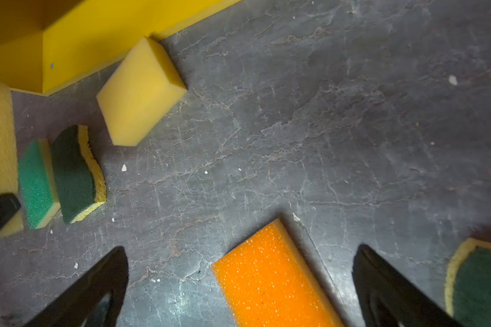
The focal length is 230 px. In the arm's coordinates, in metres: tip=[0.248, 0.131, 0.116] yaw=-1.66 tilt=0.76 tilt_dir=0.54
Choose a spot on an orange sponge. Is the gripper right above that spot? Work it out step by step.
Orange sponge: pixel (268, 286)
Where the gripper would land: (303, 213)
Error right in the picture ≈ -0.023 m
Error up in the picture ≈ -0.048 m
Picture right, in the arm's axes = (cos(yaw), sin(yaw)) = (cos(-1.66), sin(-1.66)) = (-0.089, -0.996)
Picture up, in the arm's axes = (-sin(yaw), cos(yaw)) = (0.996, -0.089)
Move = error right * picture right + error up * picture up = -0.023 * (-0.089, -0.996) + (-0.048) * (0.996, -0.089) = (-0.046, 0.027) m
New position = tip + move = (0.248, 0.131) + (-0.046, 0.027) = (0.202, 0.158) m
Distance to move = sqrt((-0.046)^2 + 0.027^2) = 0.053 m
Lined up (within 0.02 m)? 0.053 >= 0.02, so no
